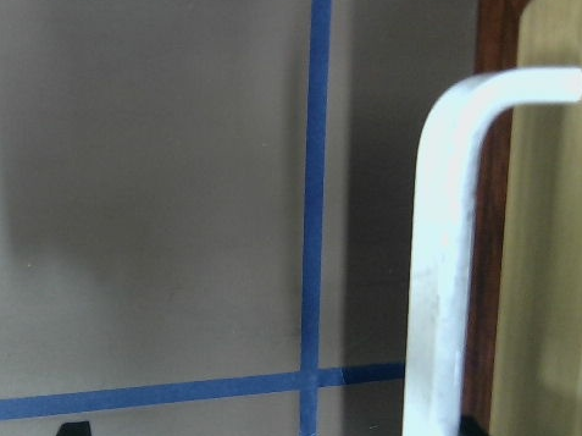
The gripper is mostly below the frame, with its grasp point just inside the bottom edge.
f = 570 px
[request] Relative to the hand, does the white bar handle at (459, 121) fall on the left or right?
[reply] right
